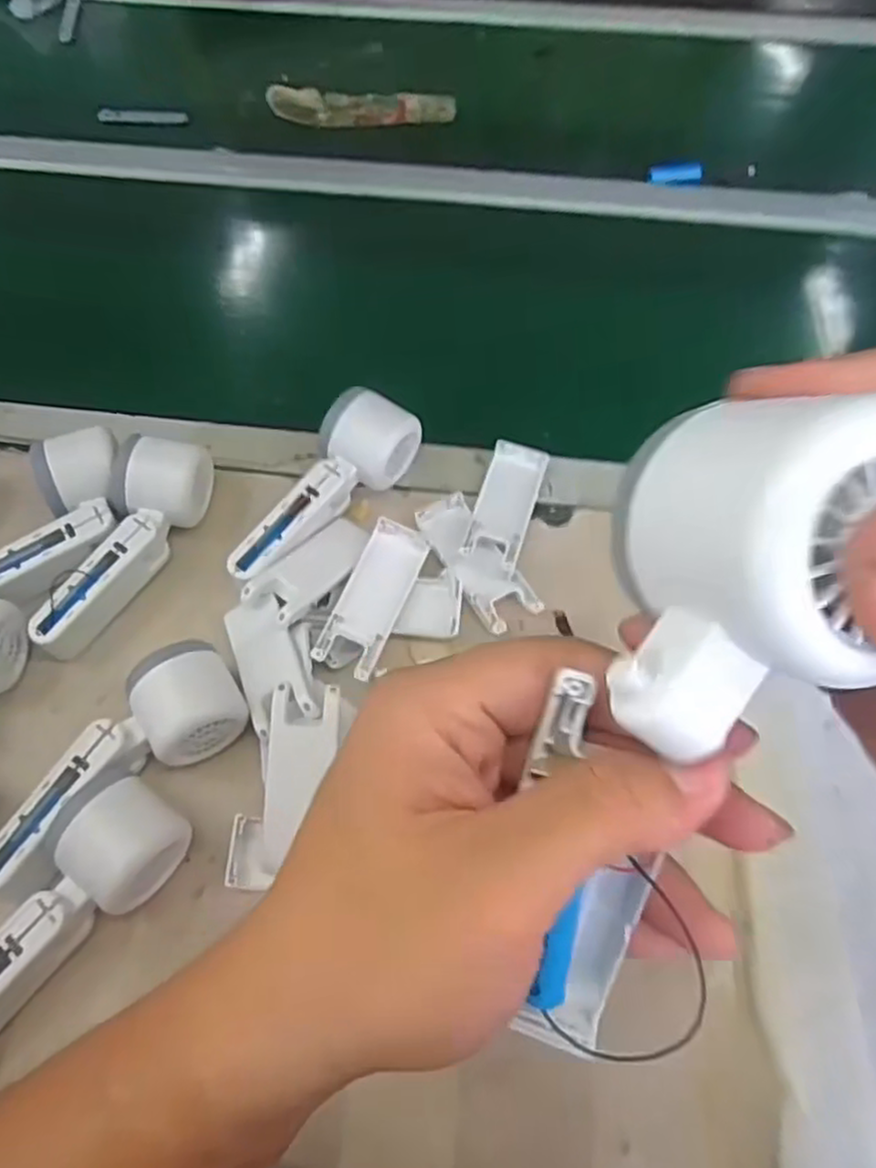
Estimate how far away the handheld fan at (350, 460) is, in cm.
49.7
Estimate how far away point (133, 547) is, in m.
0.453
